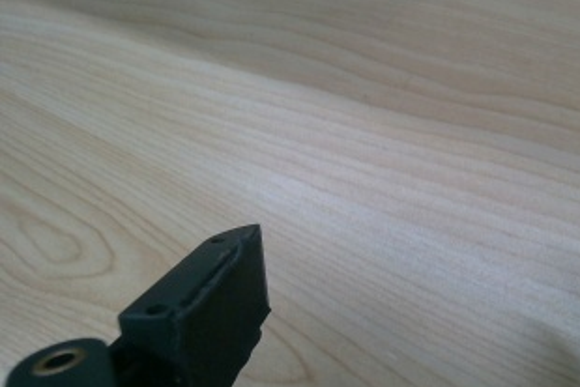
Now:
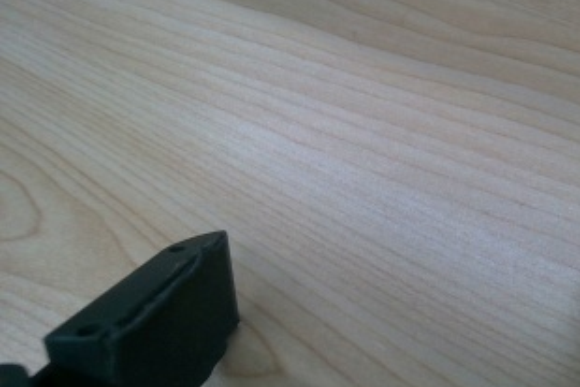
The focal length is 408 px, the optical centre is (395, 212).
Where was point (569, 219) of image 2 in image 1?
[551, 246]
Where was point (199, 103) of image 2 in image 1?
[239, 160]
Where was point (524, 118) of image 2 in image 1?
[510, 162]
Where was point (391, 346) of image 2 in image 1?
[402, 356]
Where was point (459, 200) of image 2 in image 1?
[456, 233]
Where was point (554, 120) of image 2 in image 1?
[536, 163]
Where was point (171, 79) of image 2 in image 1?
[215, 141]
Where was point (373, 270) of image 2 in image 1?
[385, 293]
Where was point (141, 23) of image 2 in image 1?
[190, 96]
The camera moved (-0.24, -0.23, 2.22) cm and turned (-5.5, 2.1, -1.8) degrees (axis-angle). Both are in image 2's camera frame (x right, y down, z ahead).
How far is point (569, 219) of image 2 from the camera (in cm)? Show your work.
Match in image 1: (551, 246)
Lens distortion: small
Without the rotation = (551, 246) rotated by (5.5, -2.1, 1.8) degrees = (533, 211)
Disparity in x = 533 - 569 = -36 px
Pixels from centre = 533 - 395 = 138 px
Depth = (focal length * move right - pixels from centre * move ahead) / disparity = (408 * (-0.24) - 138 * 2.22) / (-36) = (-97.92 - 306.36) / (-36) = -404.28 / (-36) = 11.2 cm
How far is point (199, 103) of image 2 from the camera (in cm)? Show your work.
Match in image 1: (239, 160)
Lens distortion: small
Without the rotation = (239, 160) rotated by (5.5, -2.1, 1.8) degrees = (221, 113)
Disparity in x = 221 - 199 = 22 px
Pixels from centre = 221 - 395 = -174 px
Depth = (focal length * move right - pixels from centre * move ahead) / disparity = (408 * (-0.24) - (-174) * 2.22) / 22 = (-97.92 - (-386.28)) / 22 = 288.36 / 22 = 13.1 cm
